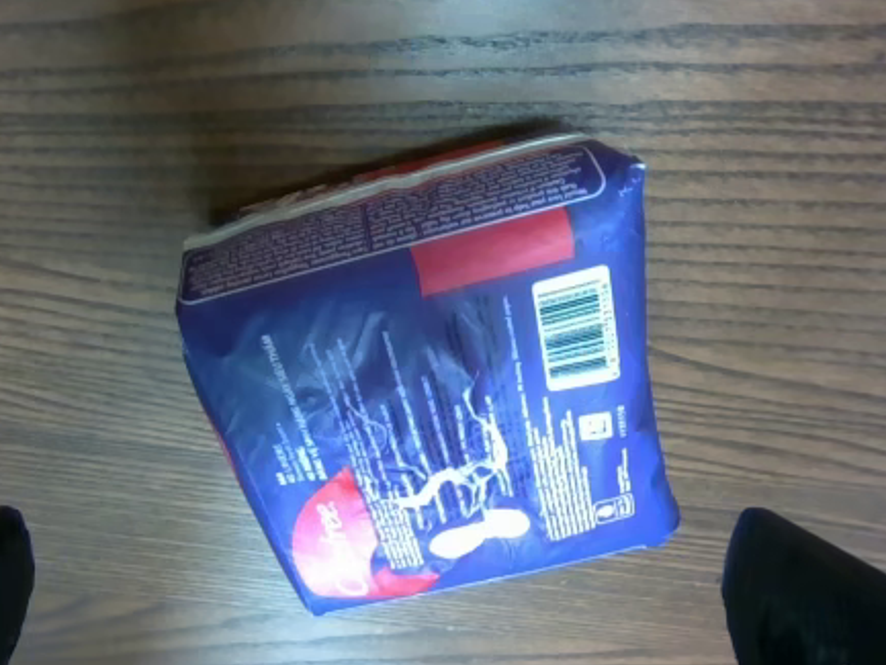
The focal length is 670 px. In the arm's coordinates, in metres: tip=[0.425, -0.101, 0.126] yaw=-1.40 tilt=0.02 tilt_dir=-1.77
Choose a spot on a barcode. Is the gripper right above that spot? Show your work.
Barcode: at (573, 297)
Going straight down, the gripper lands at: (354, 313)
Error right in the picture ~ 0.052 m
Error up in the picture ~ 0.004 m
Picture right, in the arm's axes = (cos(yaw), sin(yaw)) = (cos(-1.40), sin(-1.40)) = (0.170, -0.985)
Picture up, in the arm's axes = (-sin(yaw), cos(yaw)) = (0.985, 0.170)
Move = error right * picture right + error up * picture up = 0.052 * (0.170, -0.985) + 0.004 * (0.985, 0.170) = (0.013, -0.051) m
Target = tip + move = (0.425, -0.101) + (0.013, -0.051) = (0.438, -0.152) m
Distance to move = sqrt(0.013**2 + (-0.051)**2) = 0.053 m
Lined up (within 0.02 m)? 0.053 >= 0.02, so no
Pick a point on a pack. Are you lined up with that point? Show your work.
Pack: at (410, 305)
Going straight down, the gripper lands at: (354, 313)
Error right in the picture ~ 0.013 m
Error up in the picture ~ 0.003 m
Picture right, in the arm's axes = (cos(yaw), sin(yaw)) = (cos(-1.40), sin(-1.40)) = (0.170, -0.985)
Picture up, in the arm's axes = (-sin(yaw), cos(yaw)) = (0.985, 0.170)
Move = error right * picture right + error up * picture up = 0.013 * (0.170, -0.985) + 0.003 * (0.985, 0.170) = (0.005, -0.012) m
Target = tip + move = (0.425, -0.101) + (0.005, -0.012) = (0.430, -0.113) m
Distance to move = sqrt(0.005**2 + (-0.012)**2) = 0.013 m
Lined up (within 0.02 m)? 0.013 < 0.02, so yes
